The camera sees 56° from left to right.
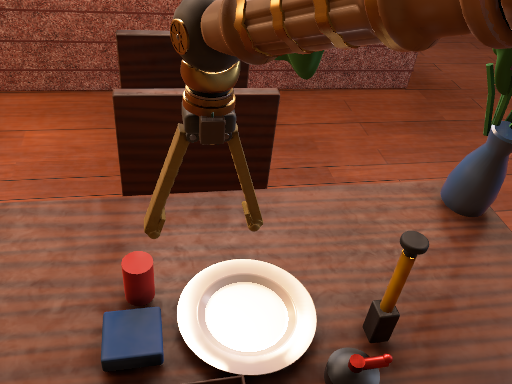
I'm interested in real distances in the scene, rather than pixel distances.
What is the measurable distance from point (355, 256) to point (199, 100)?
0.59 m

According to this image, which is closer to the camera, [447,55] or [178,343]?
[178,343]

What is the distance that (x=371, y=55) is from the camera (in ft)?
10.83

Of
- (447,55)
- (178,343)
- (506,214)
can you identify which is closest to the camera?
(178,343)

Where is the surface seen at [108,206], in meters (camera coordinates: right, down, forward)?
(-0.339, 0.033, 1.099)

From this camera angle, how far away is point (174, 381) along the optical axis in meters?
0.79

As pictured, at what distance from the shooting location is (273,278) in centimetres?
95.9

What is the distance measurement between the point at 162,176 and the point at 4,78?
8.829 feet

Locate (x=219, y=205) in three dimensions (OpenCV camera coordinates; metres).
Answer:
(-0.087, 0.032, 1.139)

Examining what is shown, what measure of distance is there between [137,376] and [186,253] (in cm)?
28.6

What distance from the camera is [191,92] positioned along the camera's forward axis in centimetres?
61.4

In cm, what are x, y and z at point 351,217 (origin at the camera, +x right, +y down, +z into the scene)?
(23.0, 6.1, 115.1)

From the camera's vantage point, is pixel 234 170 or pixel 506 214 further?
pixel 506 214

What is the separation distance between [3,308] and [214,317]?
14.98 inches

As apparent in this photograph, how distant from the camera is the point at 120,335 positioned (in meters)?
0.80

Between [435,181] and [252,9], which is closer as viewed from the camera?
[252,9]

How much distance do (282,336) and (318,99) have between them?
260.1 centimetres

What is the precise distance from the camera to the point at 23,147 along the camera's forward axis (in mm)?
2537

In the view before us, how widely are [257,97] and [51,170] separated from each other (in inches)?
60.56

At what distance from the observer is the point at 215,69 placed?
0.58m

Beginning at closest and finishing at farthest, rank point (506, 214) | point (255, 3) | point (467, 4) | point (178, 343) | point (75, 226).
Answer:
point (467, 4) < point (255, 3) < point (178, 343) < point (75, 226) < point (506, 214)

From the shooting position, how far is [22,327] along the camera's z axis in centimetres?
83.7

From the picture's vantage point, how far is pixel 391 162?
2763 mm
